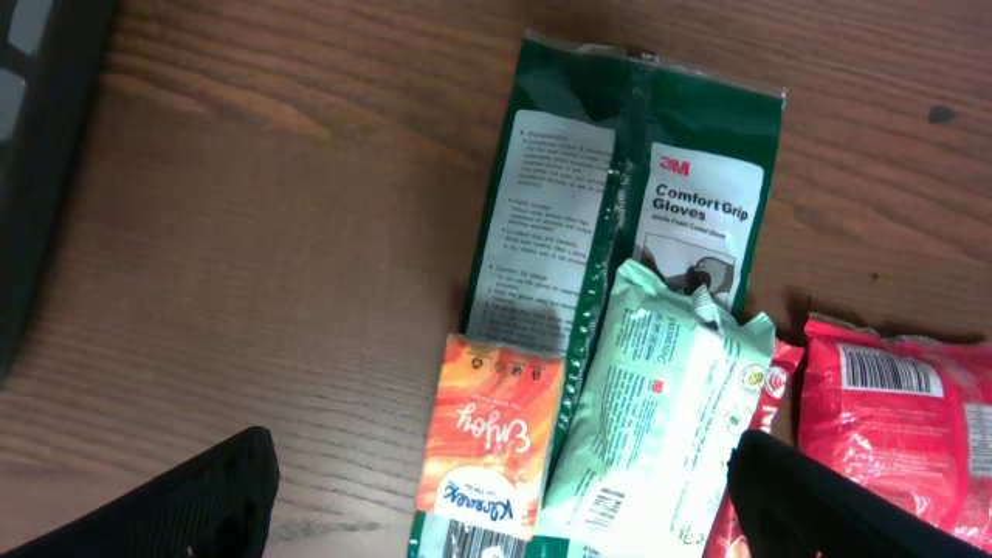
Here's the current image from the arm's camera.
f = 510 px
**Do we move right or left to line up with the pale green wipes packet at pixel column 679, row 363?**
Right.

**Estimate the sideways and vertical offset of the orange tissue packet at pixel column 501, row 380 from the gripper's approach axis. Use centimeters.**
Right 0.1 cm and down 5.4 cm.

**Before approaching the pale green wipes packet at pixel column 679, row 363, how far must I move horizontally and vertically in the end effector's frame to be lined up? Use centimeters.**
Right 7.6 cm and down 5.2 cm.

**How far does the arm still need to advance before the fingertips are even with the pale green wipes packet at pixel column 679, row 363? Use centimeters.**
10.3 cm.

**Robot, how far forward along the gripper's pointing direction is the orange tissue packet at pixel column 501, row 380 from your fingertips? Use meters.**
0.094 m.

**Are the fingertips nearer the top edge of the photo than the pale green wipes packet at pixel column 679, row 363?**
No.

